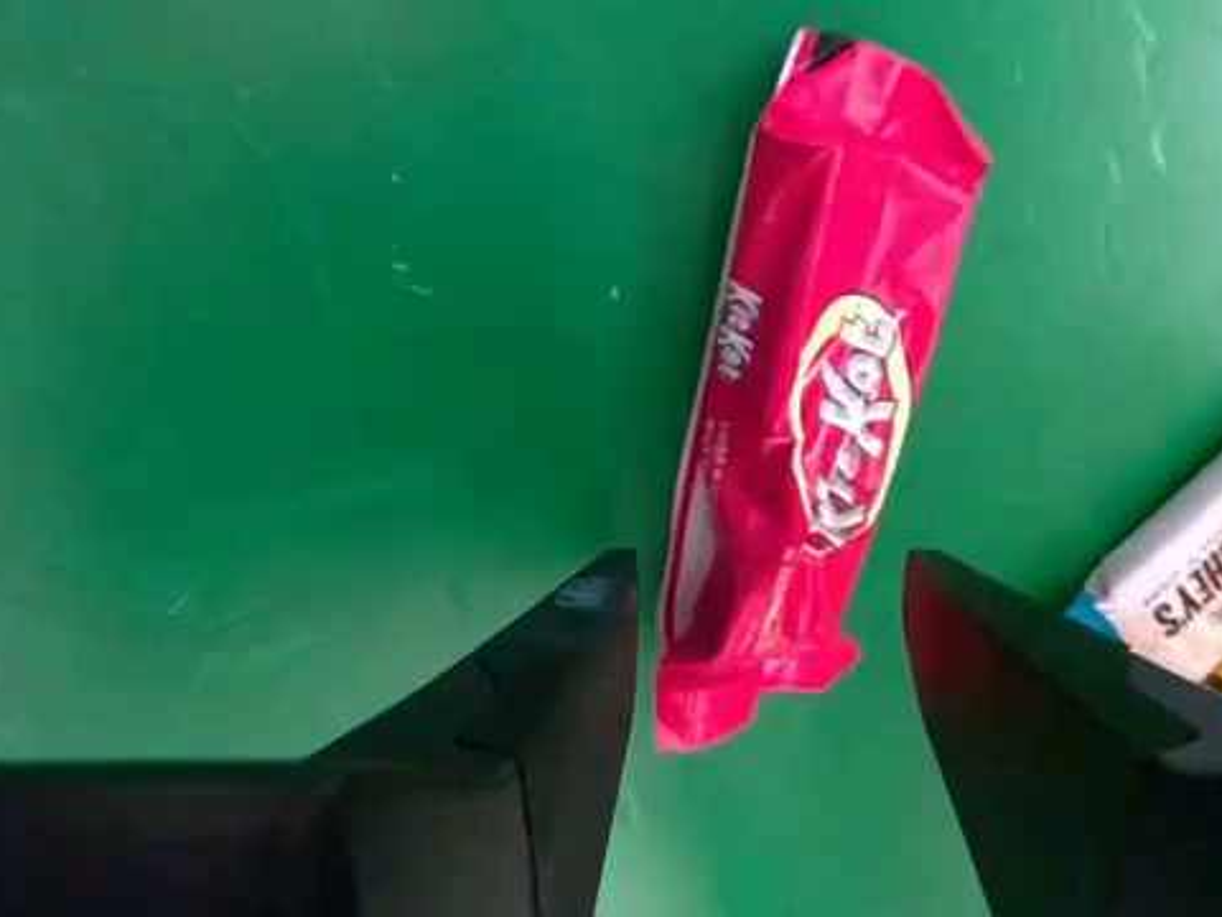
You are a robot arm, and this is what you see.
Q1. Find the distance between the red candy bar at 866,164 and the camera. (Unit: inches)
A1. ~4.0in

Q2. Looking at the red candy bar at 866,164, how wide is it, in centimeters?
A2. ~2.8cm

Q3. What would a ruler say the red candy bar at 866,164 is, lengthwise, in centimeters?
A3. ~9.2cm

